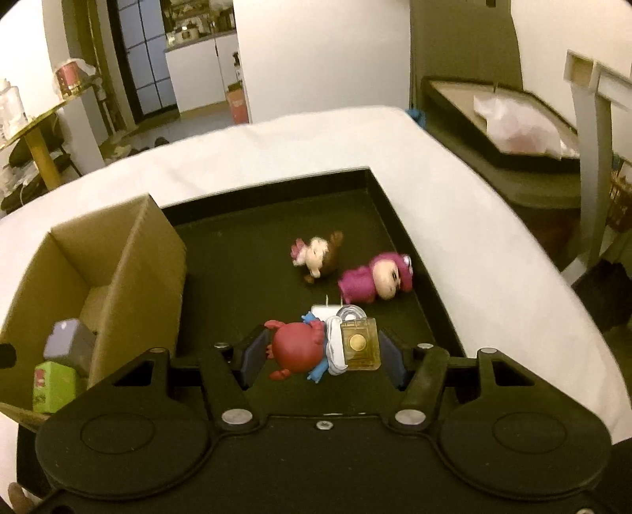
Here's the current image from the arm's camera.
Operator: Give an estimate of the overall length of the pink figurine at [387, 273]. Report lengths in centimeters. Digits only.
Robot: 6.0
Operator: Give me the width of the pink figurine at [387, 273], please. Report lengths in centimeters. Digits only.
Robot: 3.2
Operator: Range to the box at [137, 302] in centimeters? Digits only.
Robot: 16.4
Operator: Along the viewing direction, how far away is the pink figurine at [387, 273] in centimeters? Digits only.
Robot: 22.8
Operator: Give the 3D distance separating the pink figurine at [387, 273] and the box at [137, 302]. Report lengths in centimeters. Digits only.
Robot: 18.4
